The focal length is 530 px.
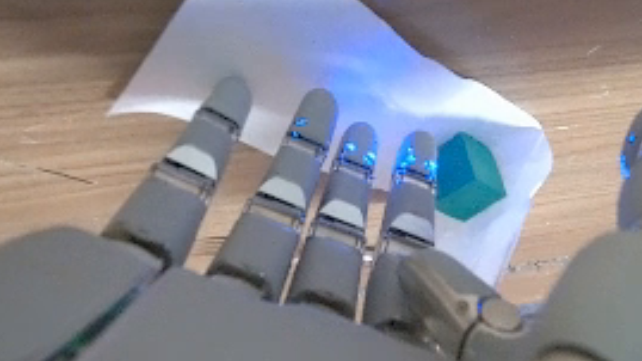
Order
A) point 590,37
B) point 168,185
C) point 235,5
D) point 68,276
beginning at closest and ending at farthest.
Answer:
point 68,276 → point 168,185 → point 235,5 → point 590,37

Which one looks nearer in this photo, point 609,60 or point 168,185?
point 168,185

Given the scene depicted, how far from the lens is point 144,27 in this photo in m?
0.136

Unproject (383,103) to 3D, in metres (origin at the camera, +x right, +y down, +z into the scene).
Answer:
(0.019, -0.021, 0.157)

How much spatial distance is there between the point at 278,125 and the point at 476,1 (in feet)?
0.212

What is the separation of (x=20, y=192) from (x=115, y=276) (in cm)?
13.0

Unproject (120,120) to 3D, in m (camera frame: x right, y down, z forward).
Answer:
(-0.058, -0.016, 0.162)

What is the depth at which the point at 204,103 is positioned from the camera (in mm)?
141

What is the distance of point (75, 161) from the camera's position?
0.173 m

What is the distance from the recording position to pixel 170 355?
0.064 m

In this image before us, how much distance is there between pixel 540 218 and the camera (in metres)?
0.254

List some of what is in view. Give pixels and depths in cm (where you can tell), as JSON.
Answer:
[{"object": "small blue block", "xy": [471, 178]}, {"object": "white receipt paper", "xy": [309, 65], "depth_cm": 14.5}]

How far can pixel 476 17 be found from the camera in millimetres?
147

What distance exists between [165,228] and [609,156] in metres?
0.191

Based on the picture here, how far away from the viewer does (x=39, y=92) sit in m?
0.149

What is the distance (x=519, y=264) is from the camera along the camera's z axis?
29.4 cm

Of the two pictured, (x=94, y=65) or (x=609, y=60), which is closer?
(x=94, y=65)
